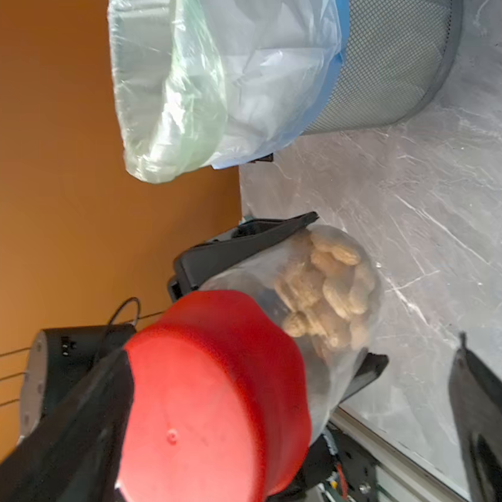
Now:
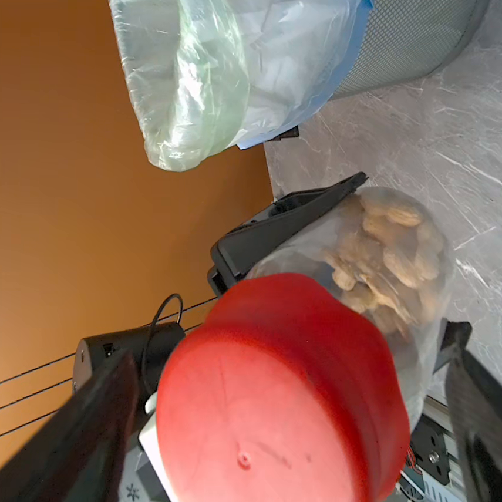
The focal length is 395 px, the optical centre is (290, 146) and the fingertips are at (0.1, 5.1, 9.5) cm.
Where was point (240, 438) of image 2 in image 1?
[171, 418]
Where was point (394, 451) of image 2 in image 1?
[294, 446]
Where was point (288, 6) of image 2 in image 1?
[269, 53]
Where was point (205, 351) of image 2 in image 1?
[154, 344]
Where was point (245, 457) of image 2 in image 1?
[173, 434]
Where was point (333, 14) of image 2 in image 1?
[308, 64]
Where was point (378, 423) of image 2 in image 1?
[284, 421]
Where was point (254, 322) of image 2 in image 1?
[198, 325]
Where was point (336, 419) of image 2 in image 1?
[248, 410]
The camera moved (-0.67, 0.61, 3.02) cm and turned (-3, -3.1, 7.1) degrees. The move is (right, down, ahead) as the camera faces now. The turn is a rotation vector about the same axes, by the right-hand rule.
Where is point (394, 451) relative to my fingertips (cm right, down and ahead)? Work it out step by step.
Same point in image 1: (294, 446)
Lens distortion: small
Corrected for the turn = (294, 446) rotated by (3, 3.1, -7.1) degrees = (349, 412)
Parallax in x = 349 - 394 = -45 px
Pixels from centre = 349 - 290 = 59 px
Depth = (focal length × move right - pixels from centre × move ahead) / parallax = (395 × (-0.67) - 59 × 3.02) / (-45) = (-264.65 - 178.18) / (-45) = -442.83 / (-45) = 9.8 cm
Right of the camera ≈ 2.6 cm
Down from the camera ≈ 7.1 cm
From the fingertips = (right, down, depth) - fingertips = (2.6, 7.1, 9.8) - (0.1, 5.1, 9.5) = (2.5, 2.0, 0.3) cm
Is that point where the fingertips would close? no
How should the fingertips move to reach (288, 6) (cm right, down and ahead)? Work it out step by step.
Same point in image 1: (269, 53)
Lens distortion: small
Corrected for the turn = (269, 53) rotated by (3, 3.1, -7.1) degrees = (277, 33)
Parallax in y = 33 - 6 = 27 px
Pixels from centre = 33 - 146 = -113 px
Depth = (focal length × move down - pixels from centre × move ahead) / parallax = (395 × 0.61 - (-113) × 3.02) / 27 = (240.95 - (-341.26)) / 27 = 582.21 / 27 = 21.6 cm
Right of the camera ≈ -0.1 cm
Down from the camera ≈ -7.1 cm
From the fingertips = (right, down, depth) - fingertips = (-0.1, -7.1, 21.6) - (0.1, 5.1, 9.5) = (-0.2, -12.2, 12.1) cm
Is that point where the fingertips would close? no
